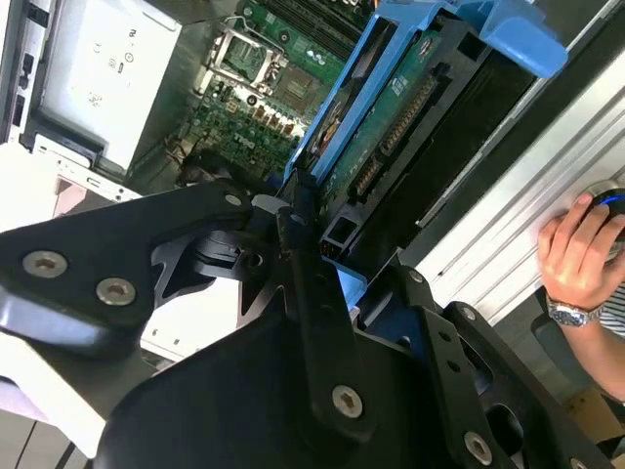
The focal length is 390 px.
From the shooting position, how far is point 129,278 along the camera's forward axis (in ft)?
0.241

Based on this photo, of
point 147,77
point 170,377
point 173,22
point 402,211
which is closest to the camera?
point 170,377

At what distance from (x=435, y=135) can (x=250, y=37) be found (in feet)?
1.106

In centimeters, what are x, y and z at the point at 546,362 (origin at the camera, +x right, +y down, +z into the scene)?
(117.1, 65.4, 190.5)

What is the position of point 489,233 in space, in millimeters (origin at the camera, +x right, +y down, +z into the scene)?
(245, 2, 527)

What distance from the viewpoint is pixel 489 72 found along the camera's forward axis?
0.337ft

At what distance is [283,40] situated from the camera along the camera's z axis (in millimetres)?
399

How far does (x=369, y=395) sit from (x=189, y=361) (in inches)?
1.28

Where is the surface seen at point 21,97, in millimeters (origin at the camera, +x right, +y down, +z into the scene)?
(-220, -102, 291)

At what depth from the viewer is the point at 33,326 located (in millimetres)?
64

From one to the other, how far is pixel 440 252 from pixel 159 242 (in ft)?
1.676

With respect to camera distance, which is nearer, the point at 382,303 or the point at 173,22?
the point at 382,303

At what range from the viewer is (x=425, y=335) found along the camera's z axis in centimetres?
9.5

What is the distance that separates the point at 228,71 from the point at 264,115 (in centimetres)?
6.0

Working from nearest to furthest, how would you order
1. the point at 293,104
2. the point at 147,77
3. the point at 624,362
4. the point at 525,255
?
the point at 147,77
the point at 293,104
the point at 525,255
the point at 624,362

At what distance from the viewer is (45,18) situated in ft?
0.860

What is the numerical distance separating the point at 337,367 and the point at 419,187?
0.068m

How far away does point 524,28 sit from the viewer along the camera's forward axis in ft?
0.301

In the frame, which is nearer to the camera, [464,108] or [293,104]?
[464,108]

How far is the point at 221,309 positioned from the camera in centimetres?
62.5

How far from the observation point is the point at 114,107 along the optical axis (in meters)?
0.302

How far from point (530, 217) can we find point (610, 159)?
10.9 centimetres

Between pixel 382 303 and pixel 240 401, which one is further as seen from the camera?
pixel 382 303
